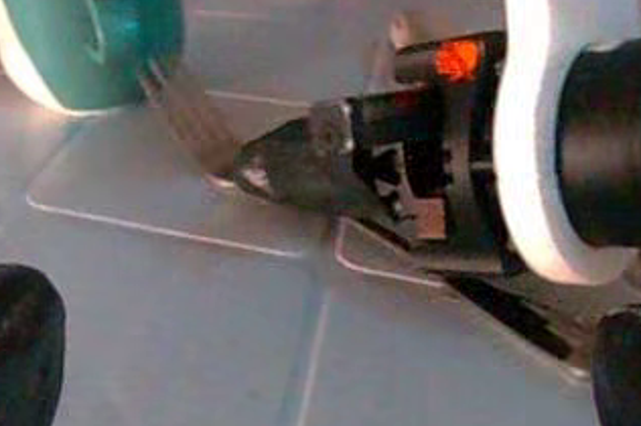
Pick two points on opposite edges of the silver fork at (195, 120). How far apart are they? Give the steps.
Actual span ≈ 2.1 cm
Edge pixels: (172, 136), (216, 106)
Span in pixels = √((216 − 172)² + (136 − 106)²) = 53 px
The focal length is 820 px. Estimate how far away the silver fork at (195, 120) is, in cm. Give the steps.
Distance = focal length × actual span ÷ span in pixels = 820 × 2.1 ÷ 53 = 32.5 cm
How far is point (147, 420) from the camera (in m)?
0.195
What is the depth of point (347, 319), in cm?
22.5
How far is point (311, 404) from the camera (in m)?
0.200
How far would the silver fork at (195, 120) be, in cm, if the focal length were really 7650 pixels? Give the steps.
Distance = focal length × actual span ÷ span in pixels = 7650 × 2.1 ÷ 53 = 303.1 cm
